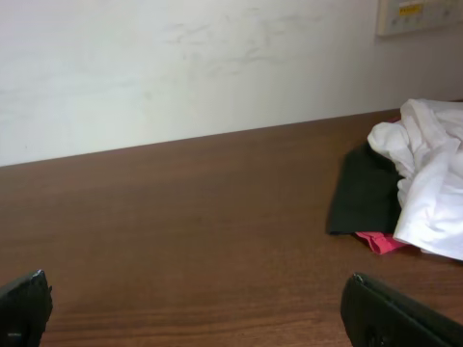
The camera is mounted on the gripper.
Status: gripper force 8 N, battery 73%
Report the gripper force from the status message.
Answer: 8 N
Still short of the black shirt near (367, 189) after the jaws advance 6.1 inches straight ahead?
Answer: Yep.
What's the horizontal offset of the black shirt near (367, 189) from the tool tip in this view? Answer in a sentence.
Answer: The lateral offset of the black shirt near (367, 189) from the gripper fingertips is 8.4 inches to the right.
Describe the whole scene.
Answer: A brown wood-grain surface stands against a pale wall and is mostly empty. A small heap of white, black and red fabric lies at the right side, and part of a pale fixture shows on the wall above it. Dark gripper fingers poke in at the lower corners.
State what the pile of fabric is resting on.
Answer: A brown wooden surface
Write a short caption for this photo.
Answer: Crumpled fabrics on a wooden tabletop
